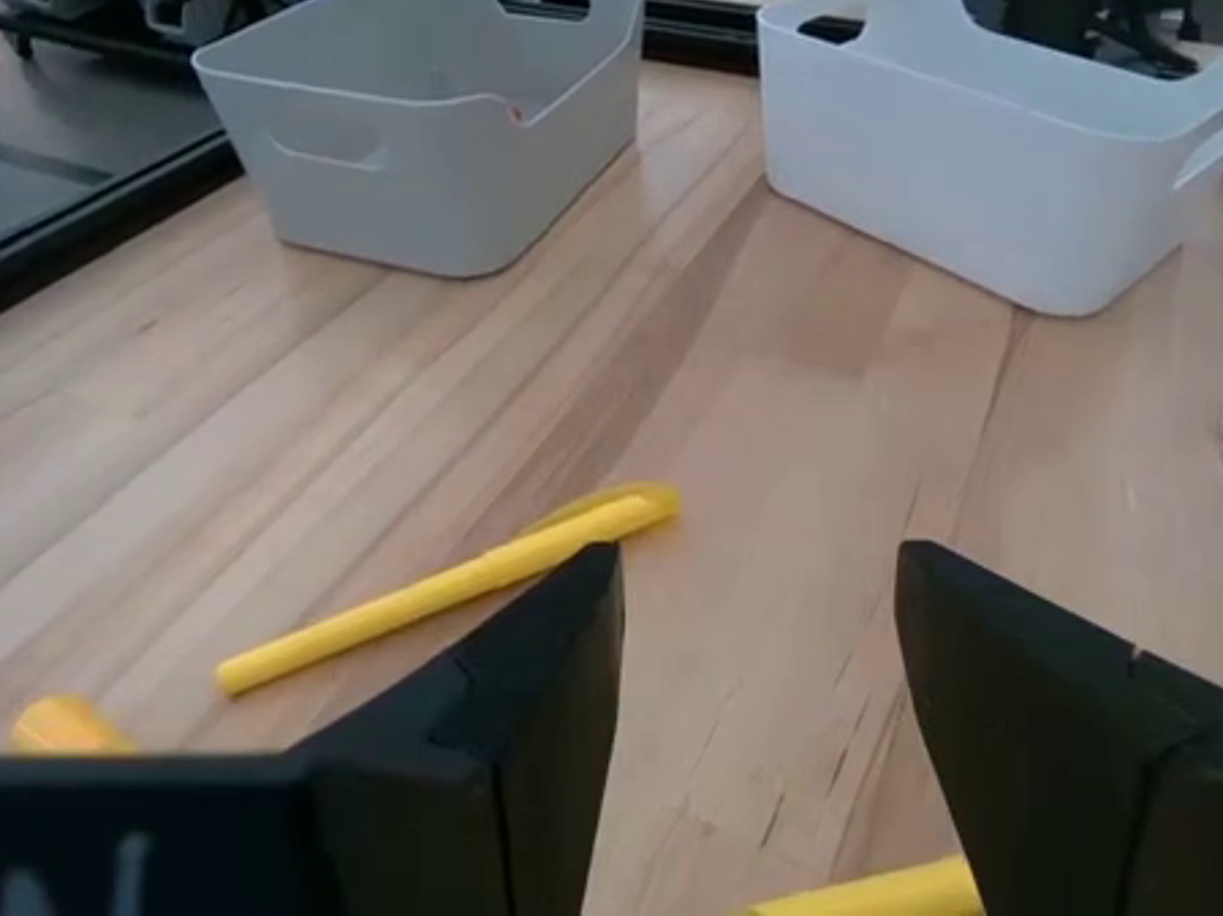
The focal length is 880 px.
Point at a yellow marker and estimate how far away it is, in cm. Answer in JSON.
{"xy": [599, 520], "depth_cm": 26.8}
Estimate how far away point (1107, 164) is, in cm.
31.0
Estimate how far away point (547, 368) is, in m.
0.340
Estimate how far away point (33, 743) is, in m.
0.209
